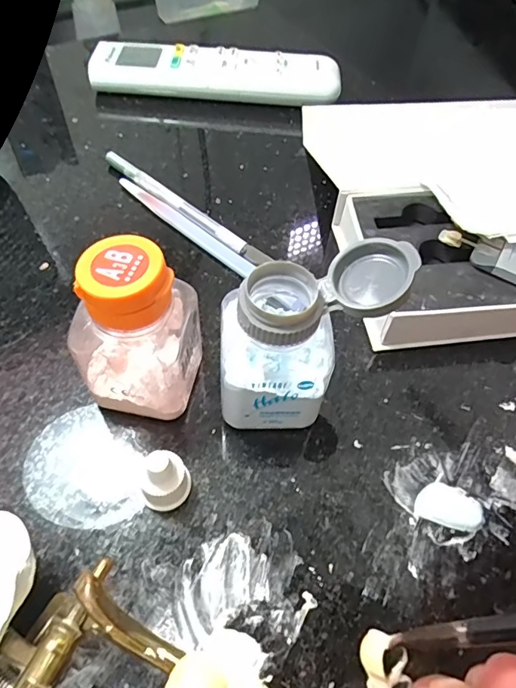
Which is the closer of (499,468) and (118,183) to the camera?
(499,468)

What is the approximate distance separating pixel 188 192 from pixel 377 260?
0.527 ft

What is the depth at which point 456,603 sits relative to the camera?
6.70 inches

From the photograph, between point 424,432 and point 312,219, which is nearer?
point 424,432

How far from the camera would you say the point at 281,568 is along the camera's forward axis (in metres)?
0.174

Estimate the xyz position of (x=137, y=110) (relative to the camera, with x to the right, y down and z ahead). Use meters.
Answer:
(-0.086, -0.167, 0.341)

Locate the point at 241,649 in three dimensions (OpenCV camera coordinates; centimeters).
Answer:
(-0.6, 10.2, 15.9)

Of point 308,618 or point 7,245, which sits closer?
point 308,618

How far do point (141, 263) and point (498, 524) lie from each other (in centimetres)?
16.7

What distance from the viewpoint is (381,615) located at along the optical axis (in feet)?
0.547

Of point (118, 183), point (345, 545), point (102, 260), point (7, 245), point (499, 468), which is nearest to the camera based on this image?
point (102, 260)

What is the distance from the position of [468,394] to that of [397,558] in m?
0.084

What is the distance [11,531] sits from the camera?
147 millimetres

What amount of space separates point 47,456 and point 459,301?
191mm

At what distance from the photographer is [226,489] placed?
0.620 feet

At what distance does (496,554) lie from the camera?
7.09 inches

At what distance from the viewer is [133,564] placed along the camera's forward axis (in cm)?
17.2

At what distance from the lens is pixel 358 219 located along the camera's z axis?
0.810 ft

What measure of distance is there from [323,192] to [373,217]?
5.6cm

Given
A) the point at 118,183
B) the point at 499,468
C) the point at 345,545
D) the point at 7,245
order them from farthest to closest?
1. the point at 118,183
2. the point at 7,245
3. the point at 499,468
4. the point at 345,545

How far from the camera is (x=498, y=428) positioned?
8.26 inches

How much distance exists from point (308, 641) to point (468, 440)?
0.104 metres

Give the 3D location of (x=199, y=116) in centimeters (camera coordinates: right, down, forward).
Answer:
(-4.2, -16.5, 34.4)
